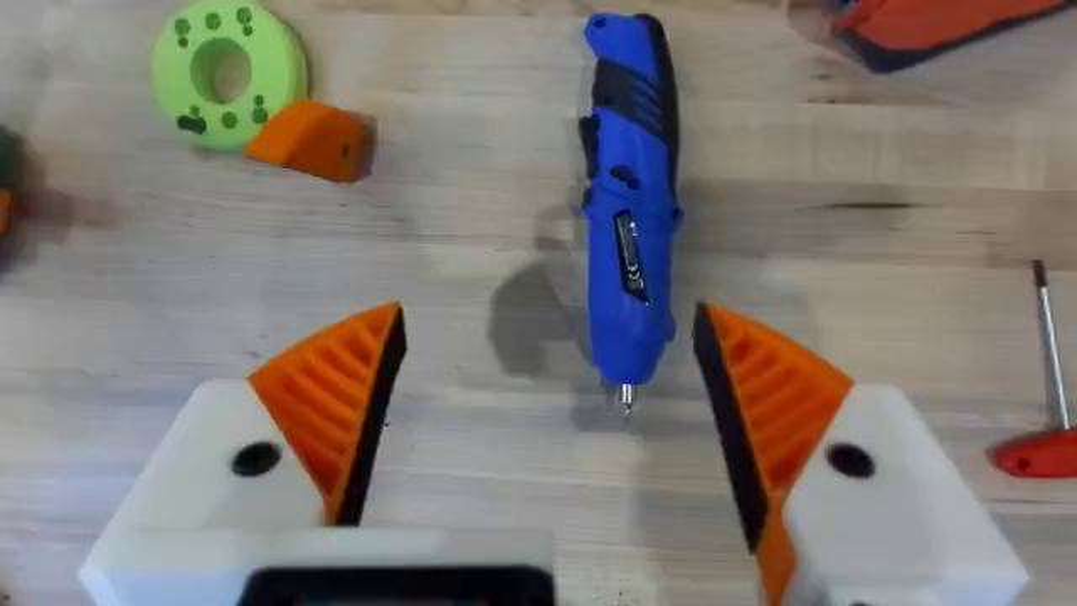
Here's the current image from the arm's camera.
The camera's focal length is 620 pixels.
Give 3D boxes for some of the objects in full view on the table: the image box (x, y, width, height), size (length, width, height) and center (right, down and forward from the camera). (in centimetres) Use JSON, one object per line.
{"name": "orange plastic piece", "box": [244, 99, 125, 83], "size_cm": [3.7, 2.7, 8.5], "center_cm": [-11.8, -8.8, 33.5]}

